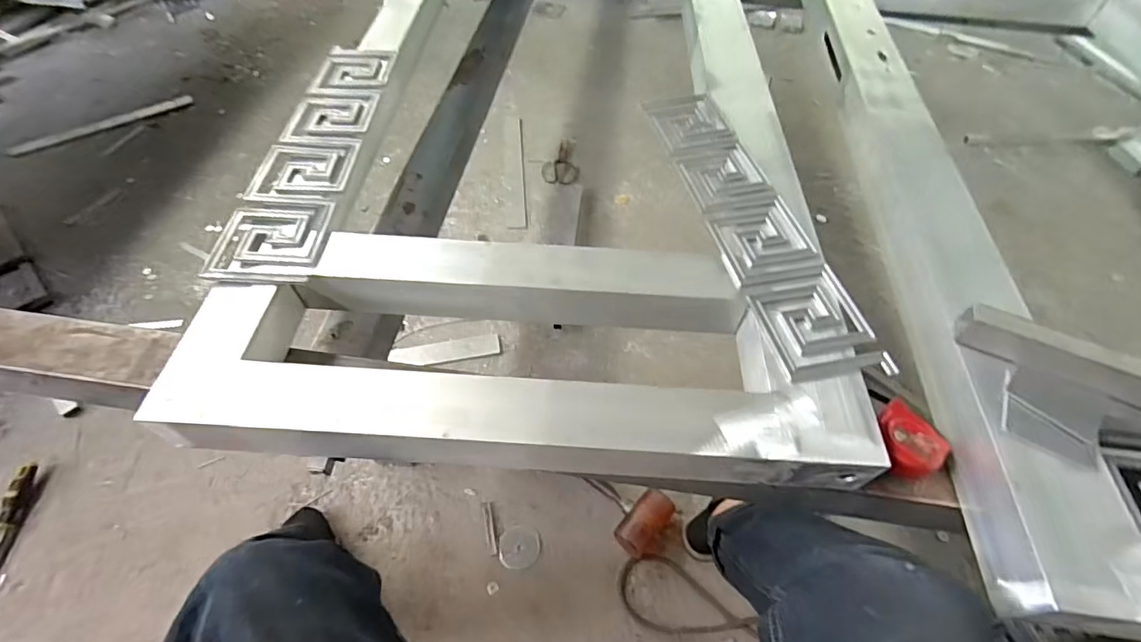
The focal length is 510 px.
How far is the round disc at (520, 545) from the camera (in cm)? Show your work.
Opposite edges: (520, 525), (520, 570)
Actual size across the line of sight ≈ 7.7 cm
Size in the image = 570 - 525 = 45 px
Depth = focal length * actual size / size in the image = 510 * 7.7 / 45 = 87.3 cm
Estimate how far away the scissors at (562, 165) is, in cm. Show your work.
Opposite edges: (563, 139), (563, 185)
Actual size across the line of sight ≈ 13.8 cm
Size in the image = 185 - 139 = 46 px
Depth = focal length * actual size / size in the image = 510 * 13.8 / 46 = 153.0 cm
